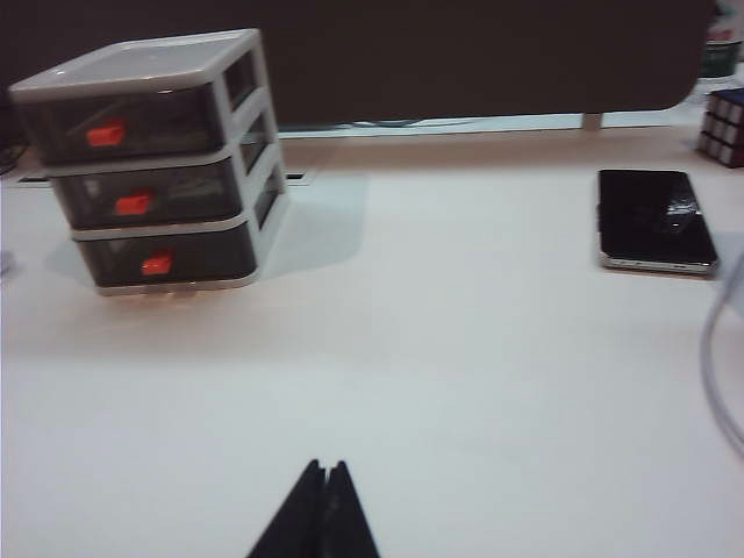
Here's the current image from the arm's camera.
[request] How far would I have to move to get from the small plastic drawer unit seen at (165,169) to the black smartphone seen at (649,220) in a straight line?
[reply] 358 millimetres.
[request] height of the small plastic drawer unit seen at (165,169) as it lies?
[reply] 156 millimetres.
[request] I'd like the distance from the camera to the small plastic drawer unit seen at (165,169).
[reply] 359 millimetres.
